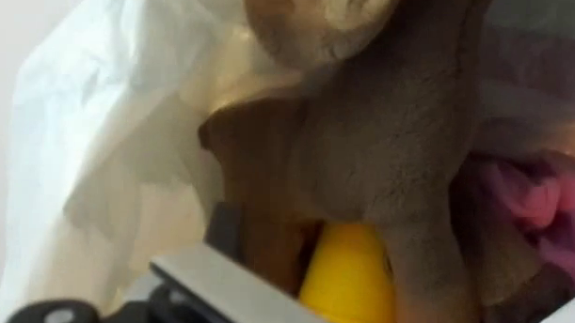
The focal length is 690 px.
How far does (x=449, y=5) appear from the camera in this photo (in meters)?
0.193

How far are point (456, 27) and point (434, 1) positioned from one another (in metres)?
0.012

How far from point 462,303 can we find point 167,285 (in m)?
0.155

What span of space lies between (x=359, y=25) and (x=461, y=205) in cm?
9.4

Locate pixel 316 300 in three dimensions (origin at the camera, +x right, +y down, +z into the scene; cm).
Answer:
(1.1, 5.3, 26.5)

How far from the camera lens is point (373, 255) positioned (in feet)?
0.829

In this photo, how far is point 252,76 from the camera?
264 millimetres

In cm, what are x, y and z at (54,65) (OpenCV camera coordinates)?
(-7.5, -3.1, 22.2)

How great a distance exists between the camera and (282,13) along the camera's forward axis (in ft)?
0.671

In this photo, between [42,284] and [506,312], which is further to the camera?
[506,312]

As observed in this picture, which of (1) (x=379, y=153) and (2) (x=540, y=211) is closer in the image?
(1) (x=379, y=153)

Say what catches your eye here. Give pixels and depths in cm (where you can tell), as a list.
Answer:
- orange lid (350, 272): 25.7 cm
- brown plush moose (394, 135): 21.2 cm
- white plastic bag (74, 69)

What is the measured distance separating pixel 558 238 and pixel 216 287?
189 millimetres

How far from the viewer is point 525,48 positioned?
25.4 cm

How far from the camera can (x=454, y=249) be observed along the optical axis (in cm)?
23.7

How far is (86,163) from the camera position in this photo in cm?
21.0

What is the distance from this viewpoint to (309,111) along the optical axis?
0.774ft

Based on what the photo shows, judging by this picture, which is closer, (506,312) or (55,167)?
(55,167)
